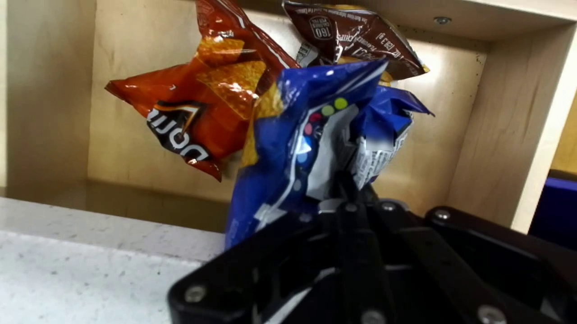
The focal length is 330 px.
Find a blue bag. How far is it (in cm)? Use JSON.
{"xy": [270, 161], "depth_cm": 15.3}
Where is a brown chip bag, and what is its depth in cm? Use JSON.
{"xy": [351, 38], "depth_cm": 23.9}
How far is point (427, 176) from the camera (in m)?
0.310
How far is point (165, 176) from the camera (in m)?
0.317
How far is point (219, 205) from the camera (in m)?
0.321
